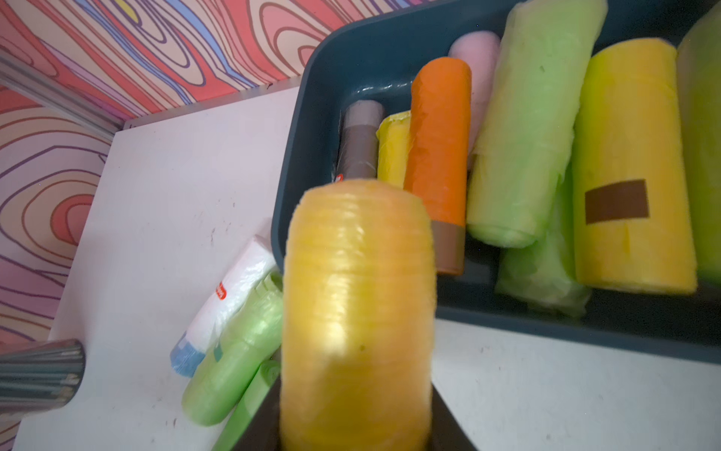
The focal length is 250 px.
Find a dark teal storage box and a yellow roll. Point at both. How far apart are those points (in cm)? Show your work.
Dark teal storage box: pixel (366, 63), depth ≈ 28.1 cm
Yellow roll: pixel (632, 221), depth ≈ 12.9 cm
Offset across the image ≈ 20.8 cm
Depth offset = 28.1 − 12.9 = 15.2 cm
Distance = √(offset across the image² + depth offset²) = √(20.8² + 15.2²) = 25.8 cm
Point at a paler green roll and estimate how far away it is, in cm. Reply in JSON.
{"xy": [524, 139], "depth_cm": 15.8}
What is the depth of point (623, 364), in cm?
17.9
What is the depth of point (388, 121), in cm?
24.0
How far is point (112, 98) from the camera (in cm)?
47.5
